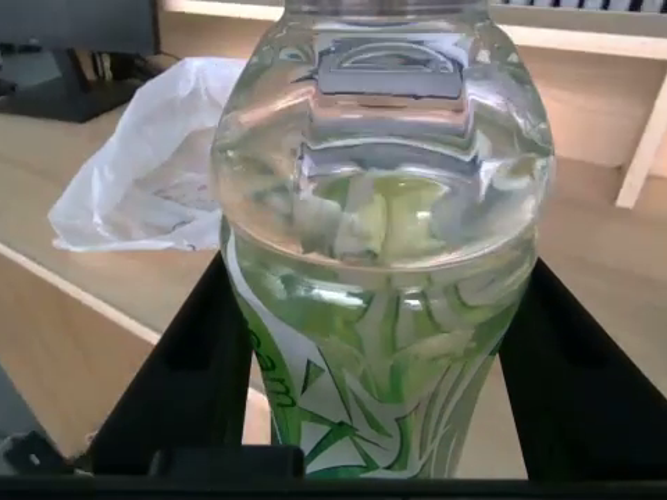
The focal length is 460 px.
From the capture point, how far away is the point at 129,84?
0.939m

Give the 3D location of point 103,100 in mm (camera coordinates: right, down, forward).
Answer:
(-443, -288, 874)

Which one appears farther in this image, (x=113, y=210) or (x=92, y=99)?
(x=92, y=99)

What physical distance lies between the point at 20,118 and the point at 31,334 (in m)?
0.466

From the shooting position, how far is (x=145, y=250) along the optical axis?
47.7 centimetres

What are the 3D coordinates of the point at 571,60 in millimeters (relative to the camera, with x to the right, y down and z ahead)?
(295, -235, 554)

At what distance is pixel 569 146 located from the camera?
0.611m

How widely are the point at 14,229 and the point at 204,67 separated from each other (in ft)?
1.031

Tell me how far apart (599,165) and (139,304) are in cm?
58.1

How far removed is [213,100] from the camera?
2.135ft

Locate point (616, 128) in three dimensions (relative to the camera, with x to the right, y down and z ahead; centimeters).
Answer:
(35.7, -15.4, 56.5)

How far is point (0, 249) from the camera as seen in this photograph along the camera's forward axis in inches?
19.75

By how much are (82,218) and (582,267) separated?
535mm

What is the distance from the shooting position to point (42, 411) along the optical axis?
1.139 metres

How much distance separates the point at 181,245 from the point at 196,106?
29.1cm

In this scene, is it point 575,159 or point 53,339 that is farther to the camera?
point 53,339

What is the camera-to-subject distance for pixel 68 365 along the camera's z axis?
1.050m

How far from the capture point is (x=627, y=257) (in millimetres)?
443

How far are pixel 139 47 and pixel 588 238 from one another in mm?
734

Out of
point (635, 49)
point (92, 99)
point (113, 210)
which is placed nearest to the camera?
point (635, 49)

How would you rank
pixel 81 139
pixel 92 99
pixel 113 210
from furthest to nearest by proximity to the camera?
pixel 92 99
pixel 81 139
pixel 113 210

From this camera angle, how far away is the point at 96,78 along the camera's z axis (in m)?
0.936

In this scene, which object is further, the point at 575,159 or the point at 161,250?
the point at 575,159
